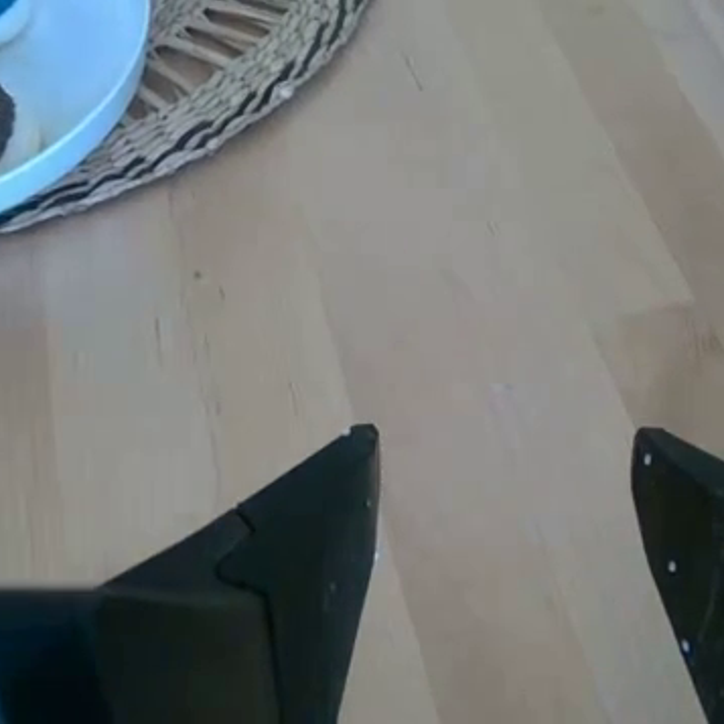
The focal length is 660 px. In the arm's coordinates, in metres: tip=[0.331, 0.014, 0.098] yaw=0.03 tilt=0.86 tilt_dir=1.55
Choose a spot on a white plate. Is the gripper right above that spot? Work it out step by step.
White plate: at (71, 63)
Going straight down, the gripper lands at: (460, 586)
Error right in the image: about -0.159 m
Error up in the image: about 0.193 m
Image right, in the arm's axes = (cos(yaw), sin(yaw)) = (cos(0.03), sin(0.03)) = (1.000, 0.030)
Image up, in the arm's axes = (-sin(yaw), cos(yaw)) = (-0.030, 1.000)
Move = error right * image right + error up * image up = -0.159 * (1.000, 0.030) + 0.193 * (-0.030, 1.000) = (-0.165, 0.188) m
New position = tip + move = (0.331, 0.014) + (-0.165, 0.188) = (0.166, 0.202) m
Distance to move = sqrt((-0.165)^2 + 0.188^2) = 0.250 m
Lined up (within 0.02 m)? 0.250 >= 0.02, so no
